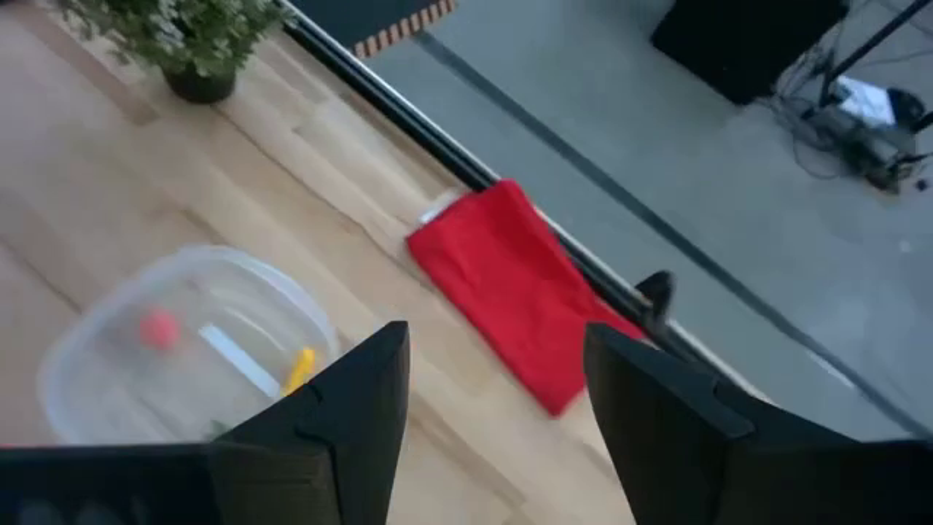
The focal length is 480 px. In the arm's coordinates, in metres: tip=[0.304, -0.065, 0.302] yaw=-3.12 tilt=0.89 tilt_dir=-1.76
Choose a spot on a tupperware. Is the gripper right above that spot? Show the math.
Tupperware: at (88, 343)
Going straight down, the gripper lands at: (379, 468)
Error right in the image ~ -0.230 m
Error up in the image ~ 0.081 m
Image right, in the arm's axes = (cos(yaw), sin(yaw)) = (cos(-3.12), sin(-3.12)) = (-1.000, -0.022)
Image up, in the arm's axes = (-sin(yaw), cos(yaw)) = (0.022, -1.000)
Move = error right * image right + error up * image up = -0.230 * (-1.000, -0.022) + 0.081 * (0.022, -1.000) = (0.232, -0.076) m
Goal = tip + move = (0.304, -0.065) + (0.232, -0.076) = (0.536, -0.141) m
Length of the move = sqrt(0.232**2 + (-0.076)**2) = 0.244 m
Lined up (within 0.02 m)? 0.244 >= 0.02, so no
